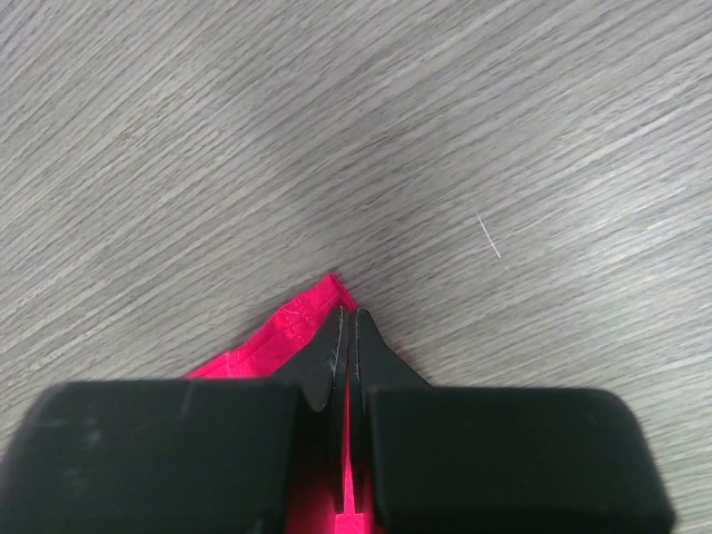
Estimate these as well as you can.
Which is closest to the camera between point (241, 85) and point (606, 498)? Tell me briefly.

That would be point (606, 498).

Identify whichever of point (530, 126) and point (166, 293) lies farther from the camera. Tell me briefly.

Farther: point (166, 293)

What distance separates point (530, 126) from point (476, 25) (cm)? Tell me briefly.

Close to 3.2 centimetres.

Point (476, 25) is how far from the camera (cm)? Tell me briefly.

Maybe 12.3 centimetres.

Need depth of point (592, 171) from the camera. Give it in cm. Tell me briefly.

Approximately 12.6 centimetres.

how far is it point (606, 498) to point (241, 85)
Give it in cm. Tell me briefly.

14.5 centimetres

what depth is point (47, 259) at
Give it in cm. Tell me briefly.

The camera is 17.4 centimetres from point (47, 259).

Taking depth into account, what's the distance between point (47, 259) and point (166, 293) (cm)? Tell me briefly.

About 5.4 centimetres, straight-line.

